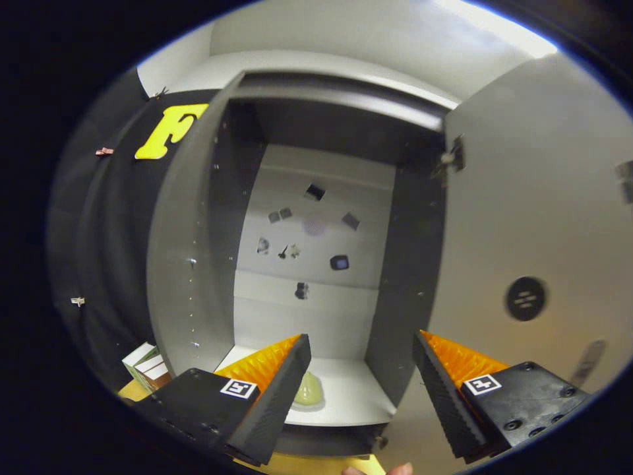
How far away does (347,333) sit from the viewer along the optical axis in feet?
1.613

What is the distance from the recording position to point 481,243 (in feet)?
0.599

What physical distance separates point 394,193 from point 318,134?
249mm

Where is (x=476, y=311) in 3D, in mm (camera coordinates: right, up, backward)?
(163, -89, -168)

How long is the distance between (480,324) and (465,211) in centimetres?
15.7

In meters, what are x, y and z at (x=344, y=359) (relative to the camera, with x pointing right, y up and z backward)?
(0.057, -0.369, -0.486)

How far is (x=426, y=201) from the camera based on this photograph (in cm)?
32.7

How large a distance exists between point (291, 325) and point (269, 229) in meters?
0.271

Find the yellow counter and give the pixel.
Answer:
[132,391]

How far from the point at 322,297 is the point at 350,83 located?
50.4 centimetres

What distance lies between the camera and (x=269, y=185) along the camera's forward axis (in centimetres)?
51.8

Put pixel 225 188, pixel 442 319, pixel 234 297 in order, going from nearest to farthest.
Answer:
1. pixel 442 319
2. pixel 225 188
3. pixel 234 297

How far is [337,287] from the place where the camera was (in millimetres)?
502

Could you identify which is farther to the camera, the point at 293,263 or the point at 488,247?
the point at 293,263

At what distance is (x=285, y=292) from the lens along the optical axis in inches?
19.60

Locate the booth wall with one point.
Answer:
[113, 218]

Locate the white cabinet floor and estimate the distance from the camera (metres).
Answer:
(350, 388), 0.350 metres

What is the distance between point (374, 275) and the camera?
50.5 cm

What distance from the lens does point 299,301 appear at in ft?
1.629

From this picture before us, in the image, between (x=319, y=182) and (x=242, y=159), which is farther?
(x=319, y=182)
